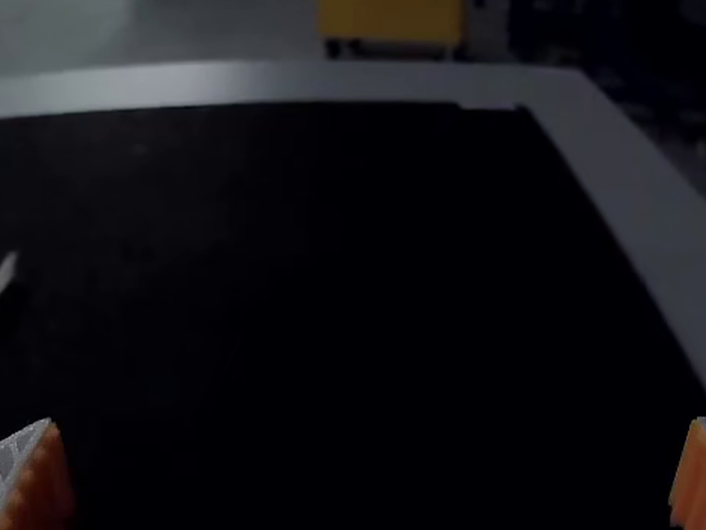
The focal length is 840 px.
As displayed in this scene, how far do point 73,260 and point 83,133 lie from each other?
0.316 meters

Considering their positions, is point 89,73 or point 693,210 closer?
point 693,210

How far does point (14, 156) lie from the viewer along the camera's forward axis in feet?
2.610

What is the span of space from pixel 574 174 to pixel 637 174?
7.9 centimetres

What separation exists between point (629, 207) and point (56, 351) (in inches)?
19.42

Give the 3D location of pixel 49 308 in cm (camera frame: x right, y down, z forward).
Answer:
(-20.2, 2.7, 52.1)

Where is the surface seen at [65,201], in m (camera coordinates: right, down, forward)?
(-0.249, -0.058, 0.682)

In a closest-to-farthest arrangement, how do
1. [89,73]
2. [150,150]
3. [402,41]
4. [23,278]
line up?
[23,278] → [150,150] → [89,73] → [402,41]

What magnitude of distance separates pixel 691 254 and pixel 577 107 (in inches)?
15.76

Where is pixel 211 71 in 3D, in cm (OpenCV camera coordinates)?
(-19.5, -27.0, 111.0)

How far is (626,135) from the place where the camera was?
892 millimetres

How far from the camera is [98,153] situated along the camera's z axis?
0.792 metres

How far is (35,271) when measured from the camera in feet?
1.862

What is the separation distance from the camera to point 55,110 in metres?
0.967

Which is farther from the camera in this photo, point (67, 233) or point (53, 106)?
point (53, 106)

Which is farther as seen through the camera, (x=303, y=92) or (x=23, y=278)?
(x=303, y=92)

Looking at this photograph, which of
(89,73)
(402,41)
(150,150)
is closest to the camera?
(150,150)

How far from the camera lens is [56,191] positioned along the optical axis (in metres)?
0.705

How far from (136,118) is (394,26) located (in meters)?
3.315

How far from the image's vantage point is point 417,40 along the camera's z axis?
4.019 meters

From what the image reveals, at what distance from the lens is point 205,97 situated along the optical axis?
38.80 inches

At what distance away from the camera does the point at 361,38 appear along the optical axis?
4.065 m

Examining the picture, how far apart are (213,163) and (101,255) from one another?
19.7 centimetres
